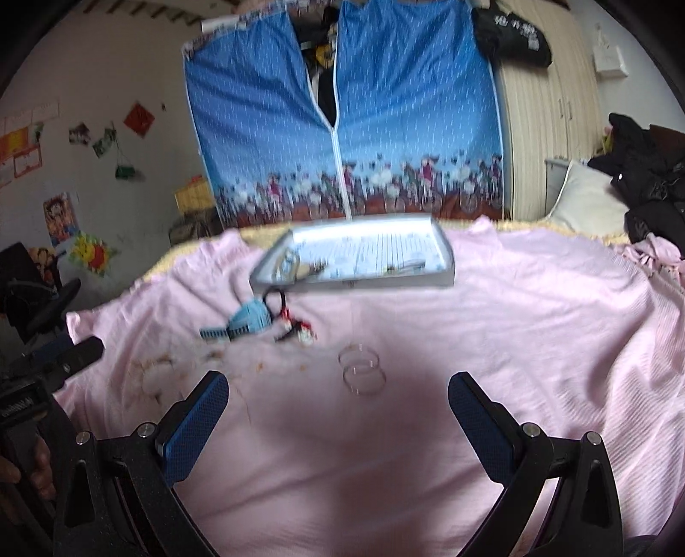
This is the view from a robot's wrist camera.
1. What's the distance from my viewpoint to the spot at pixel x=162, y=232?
207.5 cm
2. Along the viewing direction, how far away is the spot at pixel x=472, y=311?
31.7 cm
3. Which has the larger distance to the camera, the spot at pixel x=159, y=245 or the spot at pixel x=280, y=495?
the spot at pixel x=159, y=245
